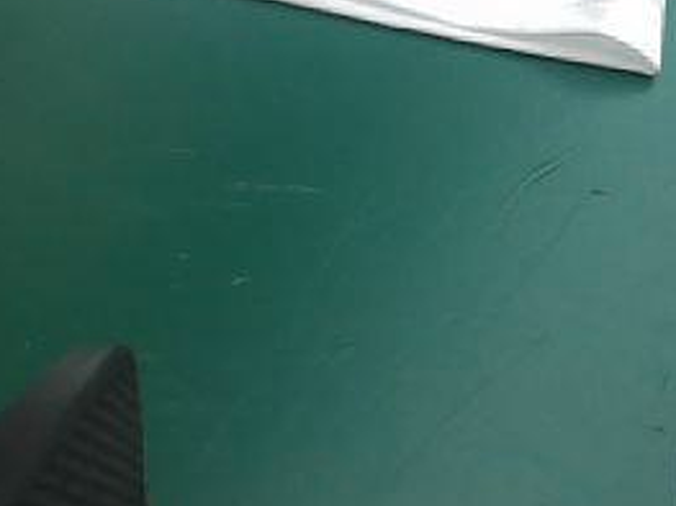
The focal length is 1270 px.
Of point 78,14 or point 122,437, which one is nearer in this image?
point 122,437

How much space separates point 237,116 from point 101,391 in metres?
0.192

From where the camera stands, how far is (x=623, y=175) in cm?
29.1

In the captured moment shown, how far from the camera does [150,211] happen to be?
0.281 meters

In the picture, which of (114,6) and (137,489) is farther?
(114,6)

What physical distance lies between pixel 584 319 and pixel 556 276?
0.039 feet

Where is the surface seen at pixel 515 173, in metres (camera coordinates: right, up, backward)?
(0.041, 0.018, -0.290)

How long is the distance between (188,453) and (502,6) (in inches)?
5.50

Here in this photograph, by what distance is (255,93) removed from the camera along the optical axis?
30.1 centimetres

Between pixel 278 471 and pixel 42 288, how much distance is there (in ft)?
0.210

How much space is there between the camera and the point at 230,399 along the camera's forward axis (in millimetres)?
257

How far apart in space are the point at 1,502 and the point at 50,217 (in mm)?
193

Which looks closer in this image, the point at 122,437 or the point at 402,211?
the point at 122,437

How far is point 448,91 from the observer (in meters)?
0.304

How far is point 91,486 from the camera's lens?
4.24 inches

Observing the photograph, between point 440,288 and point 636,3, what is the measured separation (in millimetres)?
97

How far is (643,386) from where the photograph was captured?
0.261m

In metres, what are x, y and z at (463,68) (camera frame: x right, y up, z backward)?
(0.031, 0.045, -0.308)

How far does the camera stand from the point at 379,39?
12.29 inches

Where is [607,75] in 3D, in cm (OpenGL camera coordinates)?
(6.7, 4.4, -30.8)

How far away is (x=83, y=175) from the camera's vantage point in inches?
11.27
